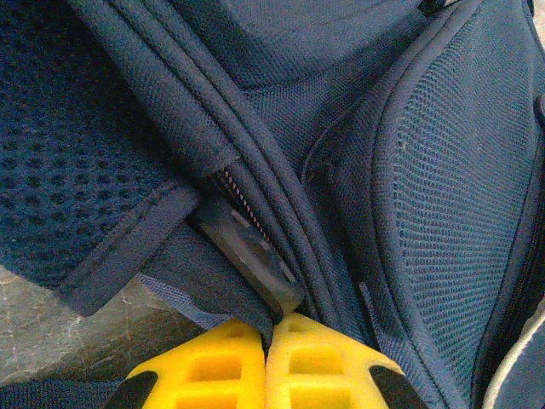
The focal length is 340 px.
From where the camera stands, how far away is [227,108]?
73 mm

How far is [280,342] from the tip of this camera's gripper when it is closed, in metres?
0.02

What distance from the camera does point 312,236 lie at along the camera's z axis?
87 mm

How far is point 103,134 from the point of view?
0.07 m

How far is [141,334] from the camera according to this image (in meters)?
0.13

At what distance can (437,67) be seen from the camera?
0.361 feet

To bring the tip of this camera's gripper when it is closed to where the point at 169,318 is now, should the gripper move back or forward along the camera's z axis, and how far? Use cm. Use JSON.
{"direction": "forward", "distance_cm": 4.6}

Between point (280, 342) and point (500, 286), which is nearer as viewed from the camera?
point (280, 342)

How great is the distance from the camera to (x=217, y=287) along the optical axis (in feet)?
0.25

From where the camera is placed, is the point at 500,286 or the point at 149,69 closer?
the point at 149,69

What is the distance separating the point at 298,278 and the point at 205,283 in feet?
0.08

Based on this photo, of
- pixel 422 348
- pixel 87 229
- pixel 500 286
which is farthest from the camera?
pixel 500 286

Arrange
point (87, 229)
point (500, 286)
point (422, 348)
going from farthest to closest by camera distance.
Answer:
point (500, 286), point (422, 348), point (87, 229)

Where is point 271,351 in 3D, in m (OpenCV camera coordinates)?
(0.001, 0.030, 0.069)

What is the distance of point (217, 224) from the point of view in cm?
7.4

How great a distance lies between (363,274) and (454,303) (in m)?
0.04

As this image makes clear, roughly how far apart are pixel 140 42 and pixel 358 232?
0.07 meters

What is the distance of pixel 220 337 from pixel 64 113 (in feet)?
0.20

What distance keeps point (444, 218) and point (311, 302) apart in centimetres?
6.0

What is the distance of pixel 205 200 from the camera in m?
0.07

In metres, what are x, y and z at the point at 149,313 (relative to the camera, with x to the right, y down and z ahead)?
(-0.048, 0.044, 0.135)

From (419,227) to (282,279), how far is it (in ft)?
0.16

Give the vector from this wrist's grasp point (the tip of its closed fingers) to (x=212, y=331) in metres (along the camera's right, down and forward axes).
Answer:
(-0.014, -0.005, -0.015)

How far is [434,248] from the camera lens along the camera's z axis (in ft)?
0.35

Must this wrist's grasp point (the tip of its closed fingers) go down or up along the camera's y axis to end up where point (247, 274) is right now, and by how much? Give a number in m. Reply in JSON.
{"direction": "up", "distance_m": 0.019}

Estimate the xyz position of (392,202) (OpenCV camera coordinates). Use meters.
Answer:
(0.034, -0.001, 0.092)
